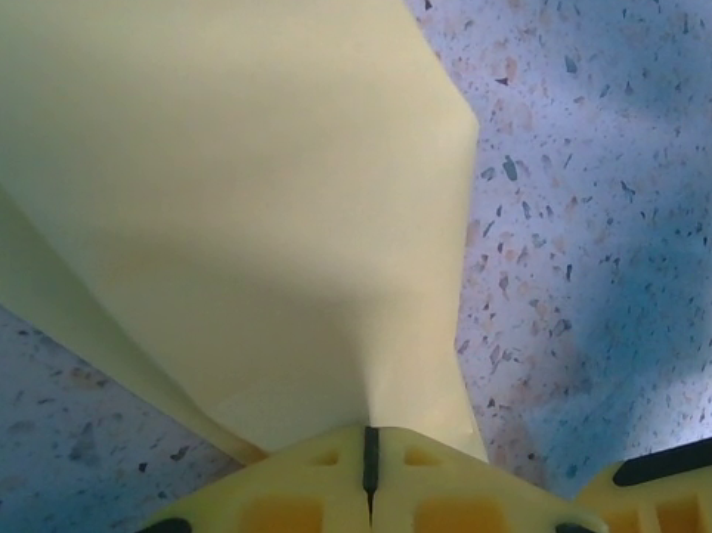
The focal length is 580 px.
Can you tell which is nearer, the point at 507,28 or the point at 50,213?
the point at 50,213

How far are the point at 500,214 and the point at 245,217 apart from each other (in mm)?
52

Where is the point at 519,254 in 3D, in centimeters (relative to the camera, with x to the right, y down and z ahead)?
(3.2, -0.2, 11.2)

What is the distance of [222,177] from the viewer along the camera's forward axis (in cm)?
7.5

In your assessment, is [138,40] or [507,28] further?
[507,28]

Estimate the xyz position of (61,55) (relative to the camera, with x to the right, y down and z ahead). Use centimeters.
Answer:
(-3.2, -2.3, 6.2)

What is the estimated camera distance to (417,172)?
94 millimetres

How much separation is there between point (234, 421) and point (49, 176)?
4.1 centimetres

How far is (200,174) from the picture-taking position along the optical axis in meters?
0.07

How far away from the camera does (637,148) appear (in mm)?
130

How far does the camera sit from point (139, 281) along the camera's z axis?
7.2 cm

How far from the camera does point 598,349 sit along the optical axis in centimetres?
13.3

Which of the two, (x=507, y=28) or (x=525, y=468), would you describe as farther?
(x=525, y=468)

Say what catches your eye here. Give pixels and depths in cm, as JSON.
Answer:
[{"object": "paper", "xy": [216, 146], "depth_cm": 7.4}]

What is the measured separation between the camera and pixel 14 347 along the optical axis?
0.07 m

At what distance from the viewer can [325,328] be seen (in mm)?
88
